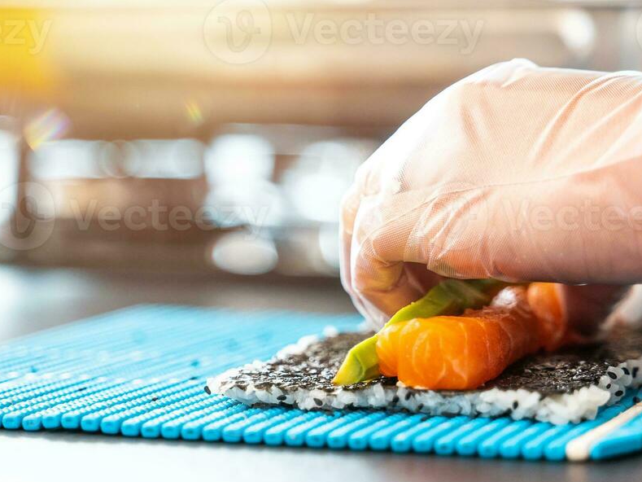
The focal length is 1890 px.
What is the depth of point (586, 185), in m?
0.510
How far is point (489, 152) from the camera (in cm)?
53.1
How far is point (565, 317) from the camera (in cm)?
57.6
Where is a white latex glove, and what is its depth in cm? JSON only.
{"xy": [552, 189], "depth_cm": 51.4}
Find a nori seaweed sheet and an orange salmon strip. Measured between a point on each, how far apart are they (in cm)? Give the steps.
Nori seaweed sheet: pixel (514, 376), depth ≈ 51.6 cm
Orange salmon strip: pixel (473, 339), depth ≈ 50.2 cm
Gap in the image plane ≈ 1.7 cm
Depth gap = 51.6 - 50.2 = 1.4 cm
Straight-line distance = √(gap in the image plane² + depth gap²) = √(1.7² + 1.4²) = 2.2 cm
